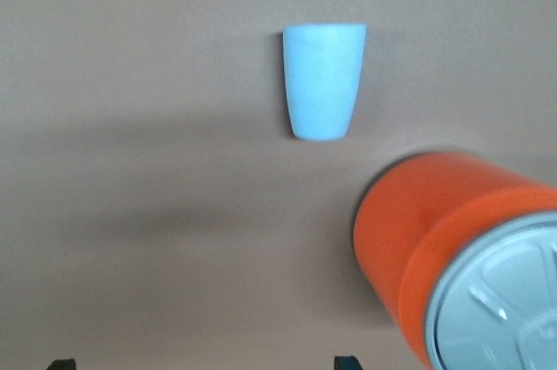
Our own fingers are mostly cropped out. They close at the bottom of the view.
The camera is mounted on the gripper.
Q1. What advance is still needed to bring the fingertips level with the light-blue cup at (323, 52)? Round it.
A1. Measured along the approach axis, the fingertips are short of the light-blue cup at (323, 52) by 24 centimeters.

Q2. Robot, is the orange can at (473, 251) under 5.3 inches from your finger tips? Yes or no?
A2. no

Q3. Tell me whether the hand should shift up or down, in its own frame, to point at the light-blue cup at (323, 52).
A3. For pointing at the light-blue cup at (323, 52), the required vertical shift in gripper coordinates is up.

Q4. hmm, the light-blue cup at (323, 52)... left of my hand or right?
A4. For alignment with the light-blue cup at (323, 52), the direction of travel is right.

